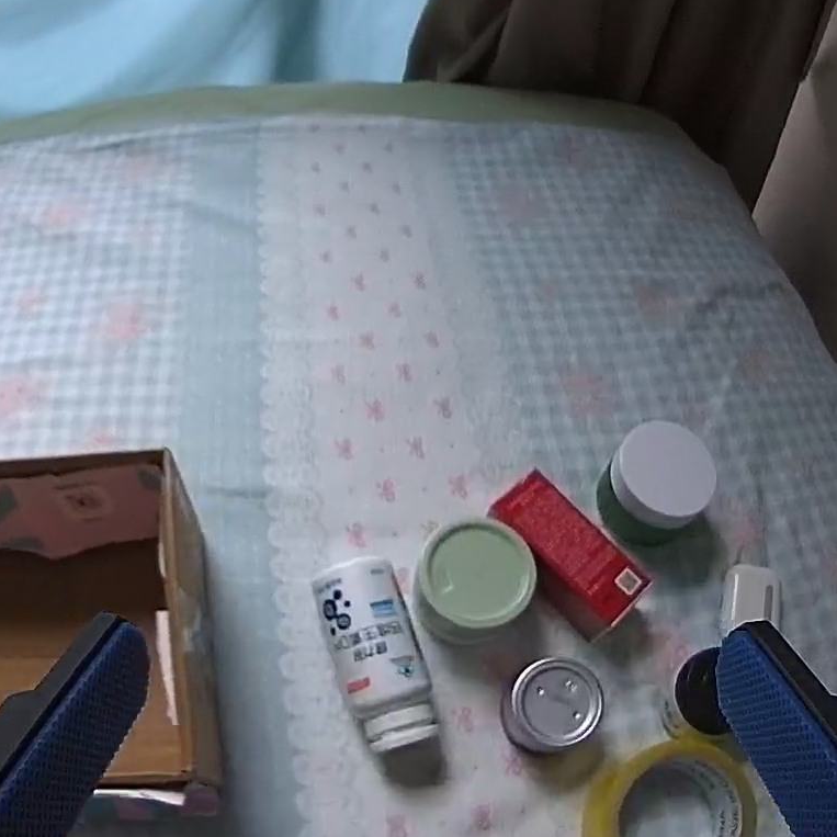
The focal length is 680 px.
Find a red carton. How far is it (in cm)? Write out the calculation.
Pixel: (574, 553)
Edges: (501, 495), (626, 615)
Size in the image = sqrt((626 - 501)^2 + (615 - 495)^2) = 173 px
True size: about 10.4 cm
Depth = focal length * true size / size in the image = 680 * 10.4 / 173 = 40.9 cm
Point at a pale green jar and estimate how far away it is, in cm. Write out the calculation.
Pixel: (477, 580)
Edges: (476, 518), (476, 642)
Size in the image = 642 - 518 = 124 px
True size: about 7.2 cm
Depth = focal length * true size / size in the image = 680 * 7.2 / 124 = 39.5 cm
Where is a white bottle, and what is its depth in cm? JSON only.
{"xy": [373, 655], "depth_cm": 33.9}
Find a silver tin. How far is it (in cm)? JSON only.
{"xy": [554, 704], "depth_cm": 34.2}
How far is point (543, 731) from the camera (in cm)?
33.4
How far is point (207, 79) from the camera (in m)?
0.860
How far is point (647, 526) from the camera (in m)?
0.409
